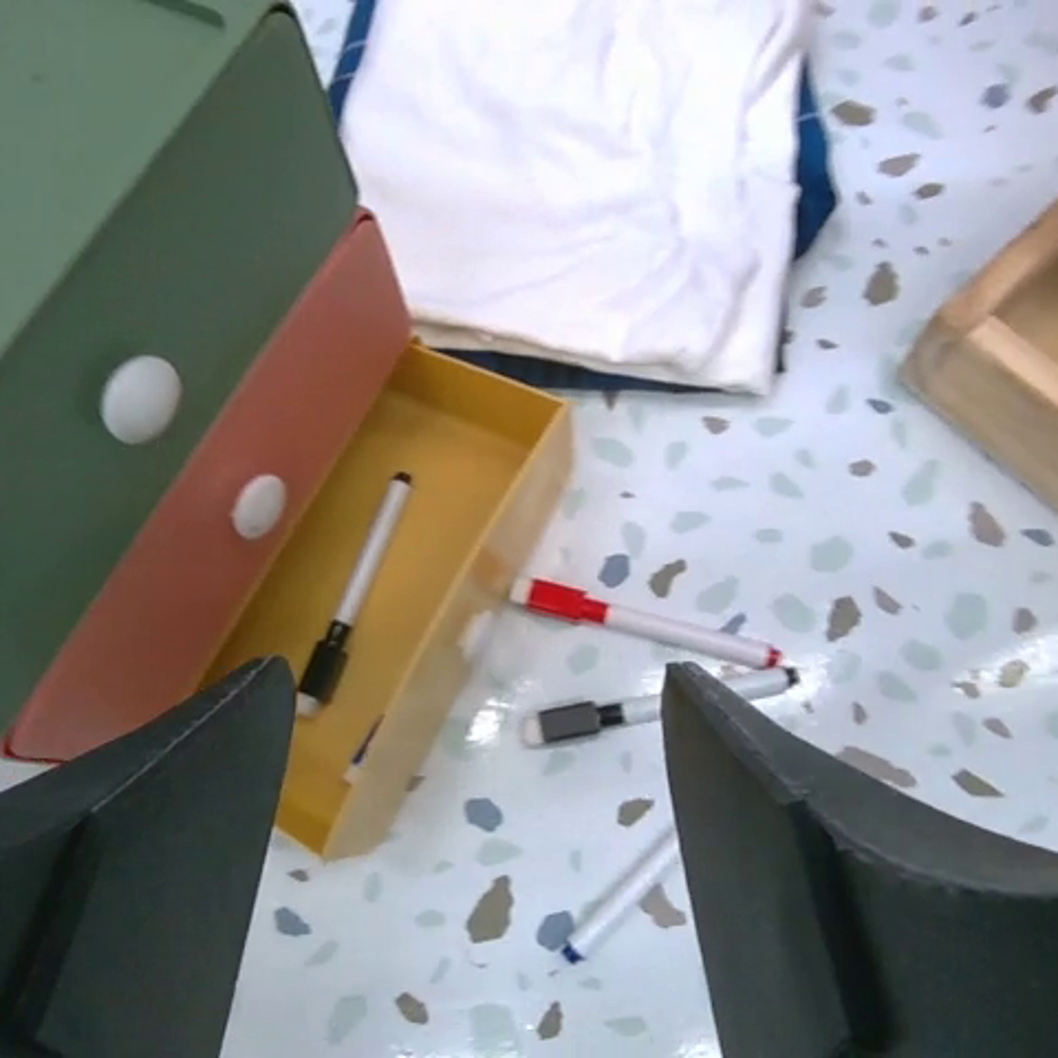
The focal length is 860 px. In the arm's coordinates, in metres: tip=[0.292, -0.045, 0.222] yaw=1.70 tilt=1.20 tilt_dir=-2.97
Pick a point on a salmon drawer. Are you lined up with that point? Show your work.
Salmon drawer: at (481, 441)
Where the gripper would land if lowered straight down: (554, 781)
Error right in the image ≈ -0.029 m
Error up in the image ≈ 0.147 m
Image right, in the arm's axes = (cos(yaw), sin(yaw)) = (cos(1.70), sin(1.70)) = (-0.129, 0.992)
Image up, in the arm's axes = (-sin(yaw), cos(yaw)) = (-0.992, -0.129)
Move = error right × image right + error up × image up = -0.029 × (-0.129, 0.992) + 0.147 × (-0.992, -0.129) = (-0.142, -0.048) m
Goal = tip + move = (0.292, -0.045) + (-0.142, -0.048) = (0.150, -0.093) m
Distance to move = √((-0.142)² + (-0.048)²) = 0.150 m
Lined up (within 0.02 m)? 0.150 ≥ 0.02, so no
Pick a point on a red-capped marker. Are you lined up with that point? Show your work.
Red-capped marker: at (545, 596)
Where the gripper would land if lowered straight down: (554, 781)
Error right in the image ≈ -0.002 m
Error up in the image ≈ 0.073 m
Image right, in the arm's axes = (cos(yaw), sin(yaw)) = (cos(1.70), sin(1.70)) = (-0.129, 0.992)
Image up, in the arm's axes = (-sin(yaw), cos(yaw)) = (-0.992, -0.129)
Move = error right × image right + error up × image up = -0.002 × (-0.129, 0.992) + 0.073 × (-0.992, -0.129) = (-0.072, -0.011) m
Goal = tip + move = (0.292, -0.045) + (-0.072, -0.011) = (0.220, -0.056) m
Distance to move = √((-0.072)² + (-0.011)²) = 0.073 m
Lined up (within 0.02 m)? 0.073 ≥ 0.02, so no
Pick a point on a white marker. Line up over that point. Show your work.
White marker: at (325, 666)
Where the gripper would land if lowered straight down: (554, 781)
Error right in the image ≈ -0.091 m
Error up in the image ≈ 0.044 m
Image right, in the arm's axes = (cos(yaw), sin(yaw)) = (cos(1.70), sin(1.70)) = (-0.129, 0.992)
Image up, in the arm's axes = (-sin(yaw), cos(yaw)) = (-0.992, -0.129)
Move = error right × image right + error up × image up = -0.091 × (-0.129, 0.992) + 0.044 × (-0.992, -0.129) = (-0.032, -0.096) m
Goal = tip + move = (0.292, -0.045) + (-0.032, -0.096) = (0.260, -0.141) m
Distance to move = √((-0.032)² + (-0.096)²) = 0.101 m
Already lined up (within 0.02 m)? 0.101 ≥ 0.02, so no
